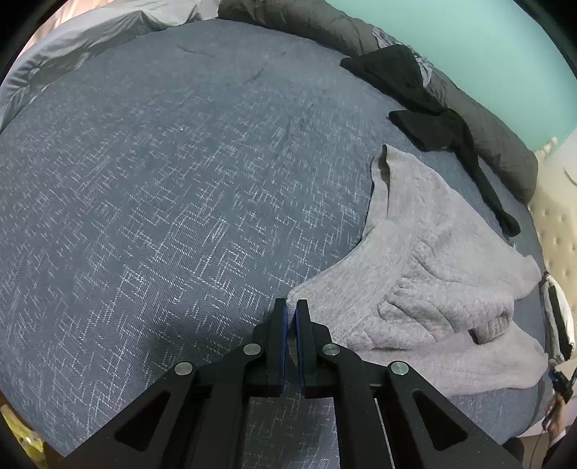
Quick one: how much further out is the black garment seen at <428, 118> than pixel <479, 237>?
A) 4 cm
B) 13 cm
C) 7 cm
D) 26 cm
B)
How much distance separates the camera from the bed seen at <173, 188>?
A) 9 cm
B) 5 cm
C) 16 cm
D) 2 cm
C)
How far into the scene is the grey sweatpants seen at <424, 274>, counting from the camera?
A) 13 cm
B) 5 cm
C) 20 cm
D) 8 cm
C)
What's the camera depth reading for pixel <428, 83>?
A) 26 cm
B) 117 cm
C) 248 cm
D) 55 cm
D)
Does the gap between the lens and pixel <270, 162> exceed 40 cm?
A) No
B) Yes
A)
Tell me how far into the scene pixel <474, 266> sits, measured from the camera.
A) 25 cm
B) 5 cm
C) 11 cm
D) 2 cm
A)
